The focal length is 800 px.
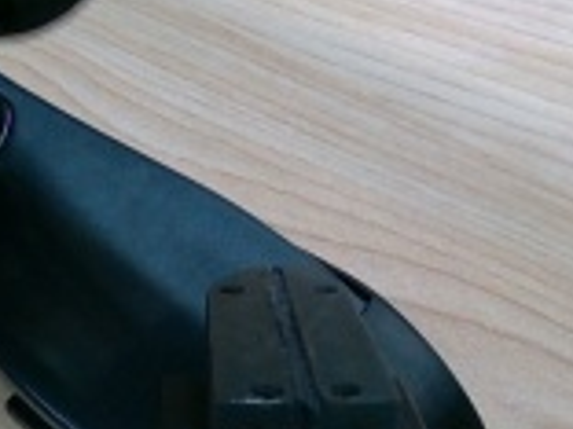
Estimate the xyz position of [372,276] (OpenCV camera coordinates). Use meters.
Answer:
(0.015, 0.011, 0.143)

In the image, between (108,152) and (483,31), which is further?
(483,31)

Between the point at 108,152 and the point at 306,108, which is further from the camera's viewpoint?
the point at 306,108

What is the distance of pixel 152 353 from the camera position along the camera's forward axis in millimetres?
118

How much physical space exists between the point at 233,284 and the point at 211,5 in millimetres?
121

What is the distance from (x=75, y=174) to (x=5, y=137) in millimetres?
17

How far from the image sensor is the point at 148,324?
12.1 centimetres

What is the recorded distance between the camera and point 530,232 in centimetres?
14.9

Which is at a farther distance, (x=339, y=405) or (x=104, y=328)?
(x=104, y=328)

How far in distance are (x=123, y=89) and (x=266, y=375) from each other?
0.12 meters

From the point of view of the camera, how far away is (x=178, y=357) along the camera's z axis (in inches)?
4.52

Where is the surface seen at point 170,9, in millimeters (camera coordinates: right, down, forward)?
(-28, -49, 194)

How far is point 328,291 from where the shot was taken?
8.8cm

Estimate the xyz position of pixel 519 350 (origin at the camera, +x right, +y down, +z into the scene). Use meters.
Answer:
(0.038, 0.022, 0.134)

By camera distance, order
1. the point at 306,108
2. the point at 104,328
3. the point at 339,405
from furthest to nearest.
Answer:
1. the point at 306,108
2. the point at 104,328
3. the point at 339,405

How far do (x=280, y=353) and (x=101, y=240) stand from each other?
68 mm

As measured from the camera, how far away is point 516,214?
151 mm

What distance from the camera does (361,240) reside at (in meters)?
0.15

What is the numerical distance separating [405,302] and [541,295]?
23 mm

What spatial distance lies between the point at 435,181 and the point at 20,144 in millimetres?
79

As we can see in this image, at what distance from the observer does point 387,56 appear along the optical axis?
7.08 inches

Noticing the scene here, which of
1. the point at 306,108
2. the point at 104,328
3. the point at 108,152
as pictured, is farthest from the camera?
the point at 306,108

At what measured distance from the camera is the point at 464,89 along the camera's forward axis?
0.17 metres
